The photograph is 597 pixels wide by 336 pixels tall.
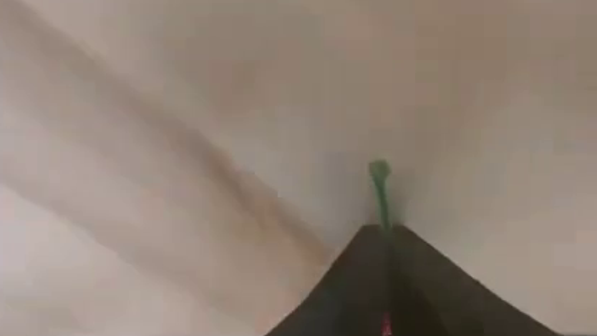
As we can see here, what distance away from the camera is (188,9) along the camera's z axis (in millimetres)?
93

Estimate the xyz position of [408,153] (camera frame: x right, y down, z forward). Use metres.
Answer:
(0.025, -0.003, 0.101)

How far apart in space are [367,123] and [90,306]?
0.111 meters

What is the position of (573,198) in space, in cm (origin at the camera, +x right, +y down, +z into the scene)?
(6.2, 0.7, 9.9)

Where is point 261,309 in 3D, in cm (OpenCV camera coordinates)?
(-1.1, 4.2, 14.0)

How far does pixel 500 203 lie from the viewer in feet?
0.342

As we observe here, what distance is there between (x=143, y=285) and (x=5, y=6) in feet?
0.268

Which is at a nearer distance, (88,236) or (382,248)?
(382,248)

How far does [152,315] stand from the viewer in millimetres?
151

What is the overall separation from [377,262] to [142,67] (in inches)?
2.53

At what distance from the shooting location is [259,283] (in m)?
0.134

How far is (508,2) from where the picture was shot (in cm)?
8.0

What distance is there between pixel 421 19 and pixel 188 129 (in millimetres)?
57

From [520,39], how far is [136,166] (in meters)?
0.092

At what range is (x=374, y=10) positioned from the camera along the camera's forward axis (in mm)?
86

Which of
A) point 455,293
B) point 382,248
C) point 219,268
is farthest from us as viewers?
point 219,268

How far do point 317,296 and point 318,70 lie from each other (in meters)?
0.046

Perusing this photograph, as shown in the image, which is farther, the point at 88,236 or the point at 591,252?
the point at 88,236

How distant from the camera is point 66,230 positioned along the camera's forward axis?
0.136 metres

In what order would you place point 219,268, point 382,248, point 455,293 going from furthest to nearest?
point 219,268 > point 382,248 > point 455,293

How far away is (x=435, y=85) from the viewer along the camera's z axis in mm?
92

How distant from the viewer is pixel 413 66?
0.091 m

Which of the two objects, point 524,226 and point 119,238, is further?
point 119,238
